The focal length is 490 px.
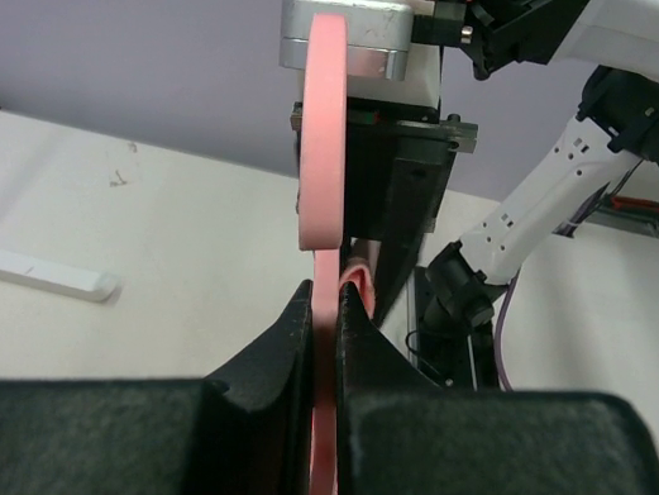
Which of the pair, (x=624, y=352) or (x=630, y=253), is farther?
(x=630, y=253)

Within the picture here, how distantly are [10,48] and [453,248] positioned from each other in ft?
2.39

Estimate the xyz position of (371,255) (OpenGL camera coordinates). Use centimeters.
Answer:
(2.0, -0.3, -23.5)

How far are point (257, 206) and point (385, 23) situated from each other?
2.067 feet

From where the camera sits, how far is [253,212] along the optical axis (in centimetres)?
75.6

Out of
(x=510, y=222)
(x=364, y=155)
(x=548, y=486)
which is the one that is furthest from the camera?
(x=510, y=222)

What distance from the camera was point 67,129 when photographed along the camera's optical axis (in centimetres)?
78.9

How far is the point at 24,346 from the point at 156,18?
470 mm

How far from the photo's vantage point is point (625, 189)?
1017 mm

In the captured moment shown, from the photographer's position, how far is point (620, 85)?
1.395ft

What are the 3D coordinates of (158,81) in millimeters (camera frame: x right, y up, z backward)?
(-268, 260, -775)

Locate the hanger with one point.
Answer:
(321, 139)

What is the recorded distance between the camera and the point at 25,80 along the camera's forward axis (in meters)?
0.80

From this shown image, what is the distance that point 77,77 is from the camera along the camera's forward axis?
78.3 centimetres

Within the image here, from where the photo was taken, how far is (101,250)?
65.2 cm

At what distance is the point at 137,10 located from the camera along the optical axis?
0.70 metres

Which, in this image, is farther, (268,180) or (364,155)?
(268,180)

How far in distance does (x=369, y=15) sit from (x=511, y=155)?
29.08 inches
